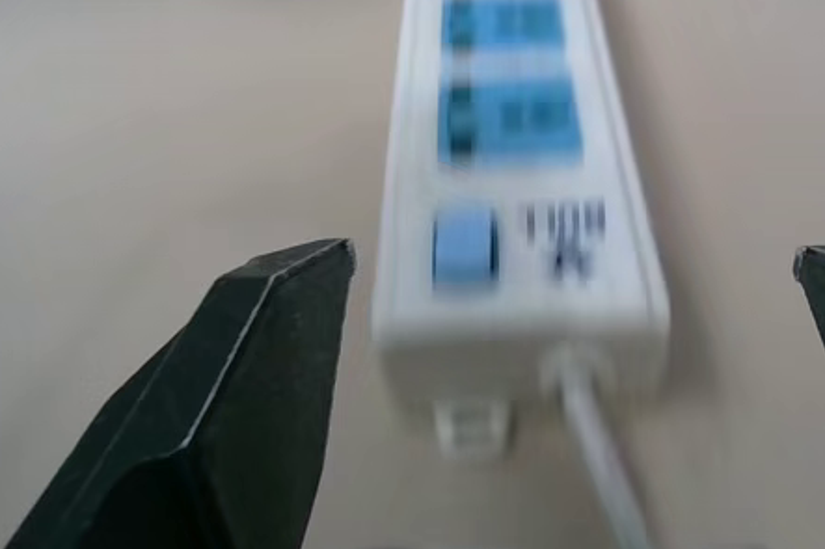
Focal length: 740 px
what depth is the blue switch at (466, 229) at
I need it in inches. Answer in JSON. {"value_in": 6.1}
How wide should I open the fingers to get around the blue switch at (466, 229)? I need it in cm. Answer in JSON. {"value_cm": 1.3}
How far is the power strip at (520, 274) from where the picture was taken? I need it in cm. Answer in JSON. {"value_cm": 14.9}
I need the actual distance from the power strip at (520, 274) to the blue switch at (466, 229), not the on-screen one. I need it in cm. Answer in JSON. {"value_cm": 1.5}
